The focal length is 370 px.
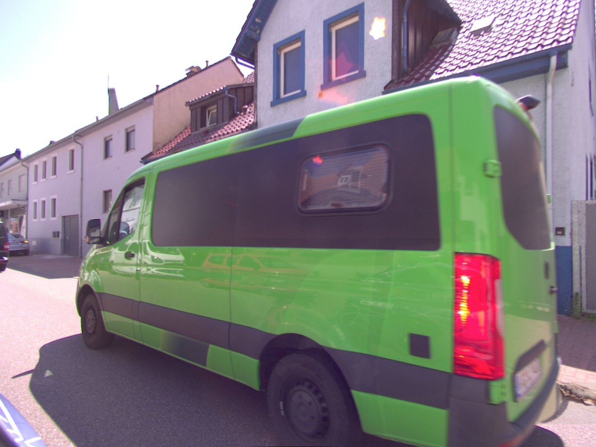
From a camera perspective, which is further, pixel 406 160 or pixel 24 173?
pixel 24 173

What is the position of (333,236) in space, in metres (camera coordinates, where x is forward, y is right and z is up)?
(2.18, 0.21, -0.07)

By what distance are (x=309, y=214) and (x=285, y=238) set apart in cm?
25

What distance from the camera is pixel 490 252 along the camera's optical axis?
66.3 inches

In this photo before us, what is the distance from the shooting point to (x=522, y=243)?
5.11 ft

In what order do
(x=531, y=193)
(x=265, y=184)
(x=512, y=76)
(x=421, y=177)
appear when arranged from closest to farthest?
(x=531, y=193) < (x=512, y=76) < (x=421, y=177) < (x=265, y=184)

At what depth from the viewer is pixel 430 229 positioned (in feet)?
6.16

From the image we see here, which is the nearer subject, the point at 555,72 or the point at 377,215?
the point at 555,72

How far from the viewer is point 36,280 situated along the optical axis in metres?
12.1

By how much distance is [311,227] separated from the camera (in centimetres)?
239

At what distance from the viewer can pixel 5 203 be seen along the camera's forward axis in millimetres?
28764

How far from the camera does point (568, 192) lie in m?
1.51

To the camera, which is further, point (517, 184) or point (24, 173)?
point (24, 173)

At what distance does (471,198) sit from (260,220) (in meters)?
1.44

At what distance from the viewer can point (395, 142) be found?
2188 mm

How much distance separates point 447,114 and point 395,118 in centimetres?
30

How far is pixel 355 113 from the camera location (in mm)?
2306

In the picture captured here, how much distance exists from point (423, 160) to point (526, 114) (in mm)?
523

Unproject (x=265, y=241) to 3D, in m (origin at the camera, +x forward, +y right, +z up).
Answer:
(2.64, -0.23, -0.13)

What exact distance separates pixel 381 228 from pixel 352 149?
0.51 meters

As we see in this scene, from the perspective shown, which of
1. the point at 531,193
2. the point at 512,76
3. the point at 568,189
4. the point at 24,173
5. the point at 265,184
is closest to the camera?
the point at 568,189

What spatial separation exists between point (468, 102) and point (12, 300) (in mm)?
9814

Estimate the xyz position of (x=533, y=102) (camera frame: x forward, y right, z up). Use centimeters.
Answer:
(166, 105, 52)
